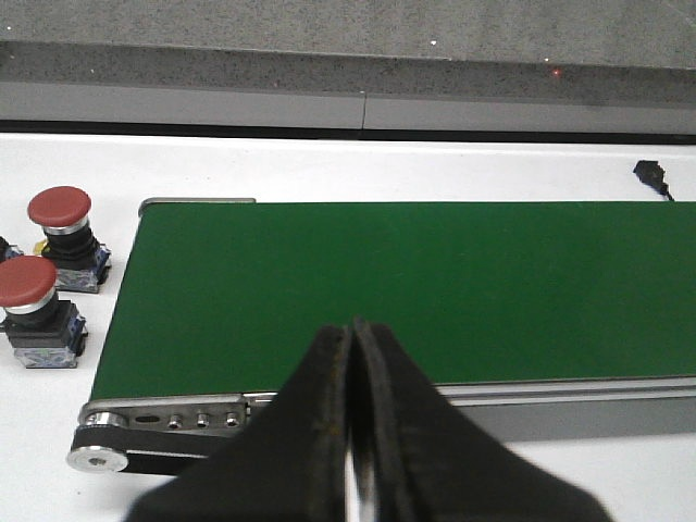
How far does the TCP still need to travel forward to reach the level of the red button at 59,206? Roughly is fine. Approx. 0.25 meters
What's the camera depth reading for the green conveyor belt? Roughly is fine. Approx. 0.34 meters
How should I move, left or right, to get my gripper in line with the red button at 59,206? Left
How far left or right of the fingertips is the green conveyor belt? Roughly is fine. Right by 0.09 meters
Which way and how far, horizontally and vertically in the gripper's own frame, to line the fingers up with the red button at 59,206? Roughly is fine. Left by 0.19 meters and down by 0.03 meters
